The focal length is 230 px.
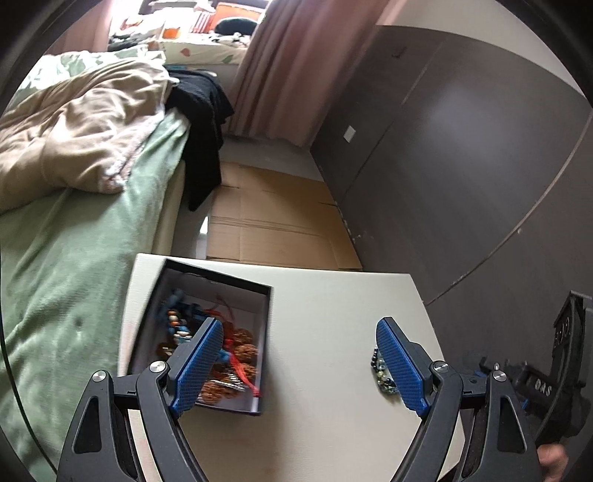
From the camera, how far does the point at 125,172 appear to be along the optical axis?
0.923 feet

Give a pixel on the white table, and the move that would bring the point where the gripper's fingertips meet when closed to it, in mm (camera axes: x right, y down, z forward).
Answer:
(325,319), offset (35, 43, 149)

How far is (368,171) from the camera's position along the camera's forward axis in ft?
3.402

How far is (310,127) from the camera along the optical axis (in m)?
1.428

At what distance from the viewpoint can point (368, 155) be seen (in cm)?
104.1

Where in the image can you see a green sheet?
(66,260)

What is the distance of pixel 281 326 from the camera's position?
0.252 meters

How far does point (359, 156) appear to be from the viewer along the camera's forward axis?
3.635 feet

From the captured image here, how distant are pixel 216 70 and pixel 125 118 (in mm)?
1103

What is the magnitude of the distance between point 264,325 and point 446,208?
74.6 cm

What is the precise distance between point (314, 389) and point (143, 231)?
318 mm

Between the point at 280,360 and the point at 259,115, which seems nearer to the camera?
the point at 280,360

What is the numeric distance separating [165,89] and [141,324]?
2.082 feet

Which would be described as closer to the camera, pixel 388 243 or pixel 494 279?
pixel 494 279

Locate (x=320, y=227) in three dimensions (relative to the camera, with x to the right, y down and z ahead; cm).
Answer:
(11.1, -15.3, 112.5)

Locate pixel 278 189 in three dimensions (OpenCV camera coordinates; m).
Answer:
(-0.110, -0.371, 1.195)

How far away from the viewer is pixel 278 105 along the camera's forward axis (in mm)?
1253

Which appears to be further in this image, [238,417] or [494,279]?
[494,279]

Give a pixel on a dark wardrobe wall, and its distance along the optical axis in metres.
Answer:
[463, 167], 0.577 metres

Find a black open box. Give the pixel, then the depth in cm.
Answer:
(237, 293), 21.2 cm

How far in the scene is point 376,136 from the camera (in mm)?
983
